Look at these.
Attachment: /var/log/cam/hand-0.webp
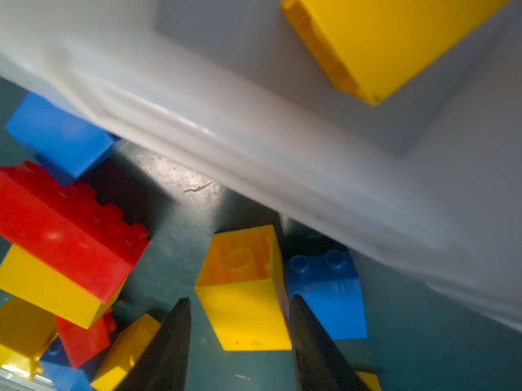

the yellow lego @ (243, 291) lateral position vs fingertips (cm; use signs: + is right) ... 0.4
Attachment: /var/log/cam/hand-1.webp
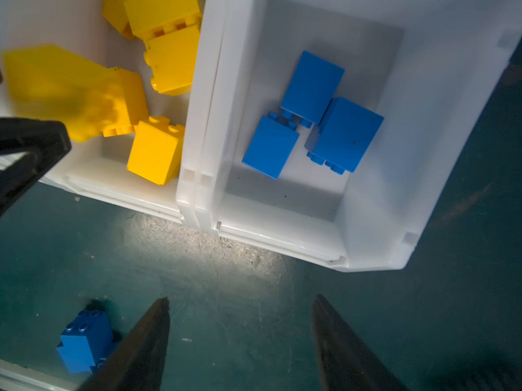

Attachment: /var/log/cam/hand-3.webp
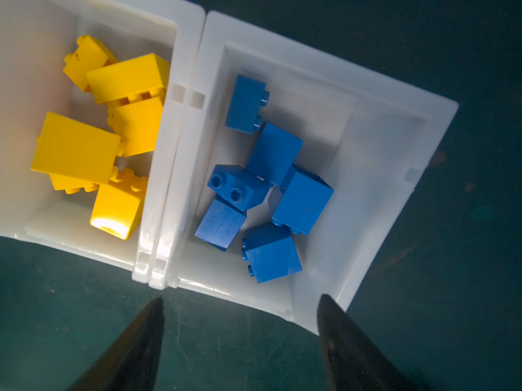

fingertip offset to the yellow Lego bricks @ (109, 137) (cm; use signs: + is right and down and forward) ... -7.9, -4.8, 8.0
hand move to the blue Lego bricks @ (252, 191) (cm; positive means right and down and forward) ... 1.5, -1.3, 7.4
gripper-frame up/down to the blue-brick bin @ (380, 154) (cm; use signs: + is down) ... -4.3
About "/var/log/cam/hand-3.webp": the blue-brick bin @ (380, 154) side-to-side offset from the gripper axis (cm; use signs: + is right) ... 8.7
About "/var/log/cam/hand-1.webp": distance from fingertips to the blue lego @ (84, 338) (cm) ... 23.2
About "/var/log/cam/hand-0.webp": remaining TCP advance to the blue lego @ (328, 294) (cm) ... 0.7
